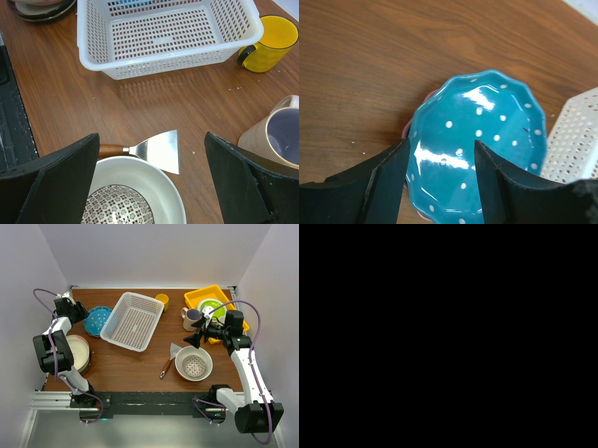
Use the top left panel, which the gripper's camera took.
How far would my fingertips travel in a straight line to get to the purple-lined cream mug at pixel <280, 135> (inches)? 11.3 inches
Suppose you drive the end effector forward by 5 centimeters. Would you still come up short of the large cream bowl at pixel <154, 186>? Nope
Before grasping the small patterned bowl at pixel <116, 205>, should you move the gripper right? Nope
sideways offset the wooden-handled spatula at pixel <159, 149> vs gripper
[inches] 0.5 inches to the right
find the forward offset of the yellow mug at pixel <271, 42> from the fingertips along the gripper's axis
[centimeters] 27.1 centimeters
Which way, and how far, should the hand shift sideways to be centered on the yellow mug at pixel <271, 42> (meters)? 0.243 meters to the right
